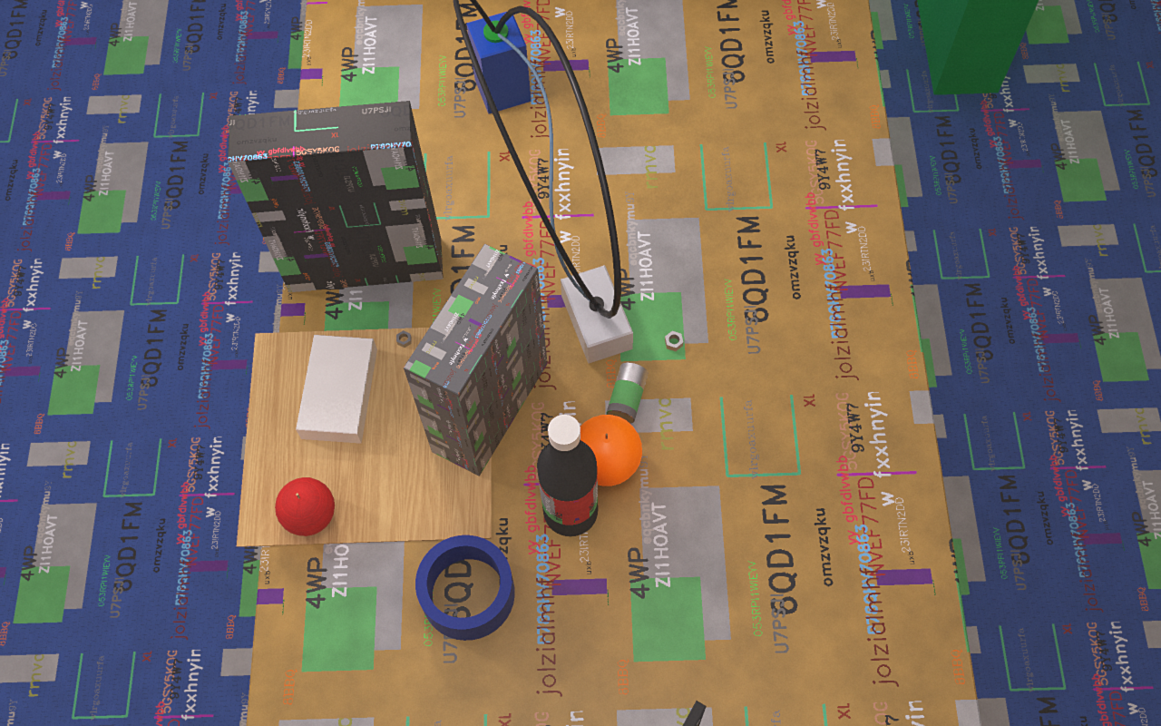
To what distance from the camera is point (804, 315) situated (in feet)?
4.954

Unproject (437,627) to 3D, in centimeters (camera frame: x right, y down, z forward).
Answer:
(-14.8, 27.4, 133.9)

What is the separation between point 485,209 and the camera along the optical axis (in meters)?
1.581

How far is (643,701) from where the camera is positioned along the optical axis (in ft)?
4.341

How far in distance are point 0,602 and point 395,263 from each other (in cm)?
124.4

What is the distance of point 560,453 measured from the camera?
122.0 centimetres

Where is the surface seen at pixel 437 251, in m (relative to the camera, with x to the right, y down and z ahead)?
(-0.165, -0.129, 1.495)

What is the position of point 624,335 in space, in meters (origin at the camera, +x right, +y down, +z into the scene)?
(0.050, -0.031, 1.454)

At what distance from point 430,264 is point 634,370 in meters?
0.272

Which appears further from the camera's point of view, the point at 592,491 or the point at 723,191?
the point at 723,191

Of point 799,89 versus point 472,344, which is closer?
point 472,344

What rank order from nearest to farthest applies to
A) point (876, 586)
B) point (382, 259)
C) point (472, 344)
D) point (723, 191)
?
point (472, 344)
point (876, 586)
point (382, 259)
point (723, 191)

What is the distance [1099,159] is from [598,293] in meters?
1.585

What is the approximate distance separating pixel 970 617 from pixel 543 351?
3.779ft

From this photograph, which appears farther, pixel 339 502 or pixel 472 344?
pixel 339 502

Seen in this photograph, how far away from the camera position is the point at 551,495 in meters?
1.294

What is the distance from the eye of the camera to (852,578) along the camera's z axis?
1374 mm

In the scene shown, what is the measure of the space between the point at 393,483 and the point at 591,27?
2.205 feet

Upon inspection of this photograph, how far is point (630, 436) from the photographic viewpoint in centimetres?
138.0

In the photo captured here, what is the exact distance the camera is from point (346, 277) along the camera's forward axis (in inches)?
59.66

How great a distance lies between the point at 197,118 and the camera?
271.6 cm

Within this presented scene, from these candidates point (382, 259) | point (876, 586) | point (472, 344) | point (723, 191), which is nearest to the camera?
point (472, 344)

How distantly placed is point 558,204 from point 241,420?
1075mm
